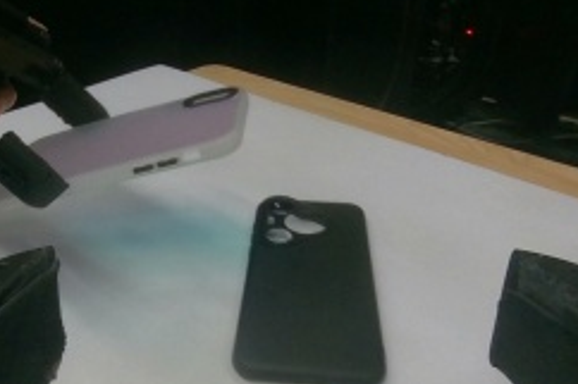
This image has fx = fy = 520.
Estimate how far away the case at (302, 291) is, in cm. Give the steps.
Actual size ≈ 7.6 cm
Edges: (243, 286), (376, 298)
Apparent size = √((376 − 243)² + (298 − 286)²) = 134 px
Depth = focal length × actual size ÷ apparent size = 520 × 7.6 ÷ 134 = 29.5 cm
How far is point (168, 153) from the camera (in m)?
0.252
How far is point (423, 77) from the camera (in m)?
1.670
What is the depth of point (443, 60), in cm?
172.3
